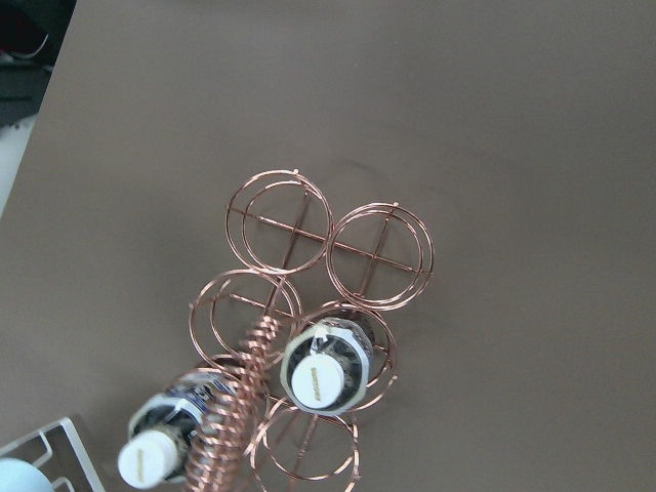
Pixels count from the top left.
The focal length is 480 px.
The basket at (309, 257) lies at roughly 19.6 in from the camera.
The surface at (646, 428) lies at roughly 18.6 in from the camera.
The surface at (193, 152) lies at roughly 19.9 in from the camera.
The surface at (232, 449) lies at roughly 14.3 in from the camera.
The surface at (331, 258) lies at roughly 19.5 in from the camera.
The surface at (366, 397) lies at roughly 19.3 in from the camera.
